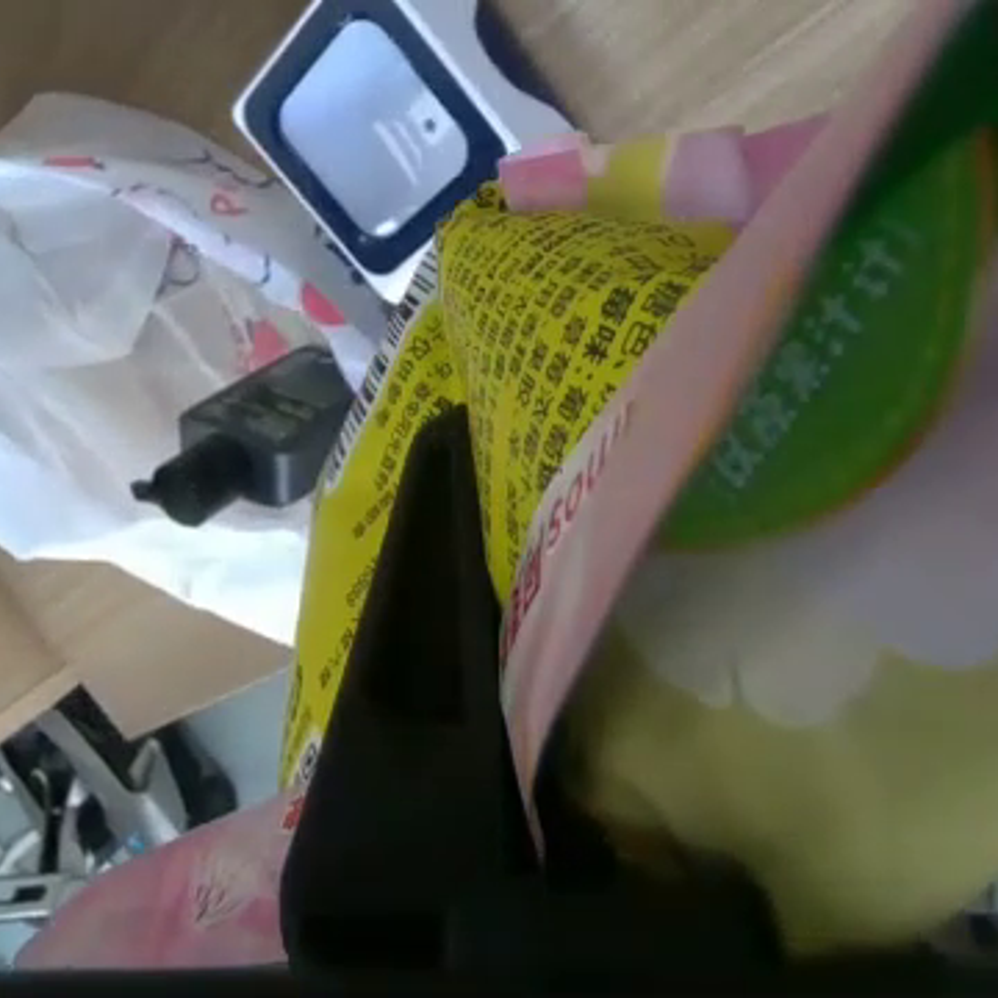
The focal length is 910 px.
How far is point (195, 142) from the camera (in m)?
0.456
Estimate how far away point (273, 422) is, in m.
0.418
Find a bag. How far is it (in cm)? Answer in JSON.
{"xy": [84, 275], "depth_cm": 51.4}
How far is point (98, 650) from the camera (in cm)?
75.3
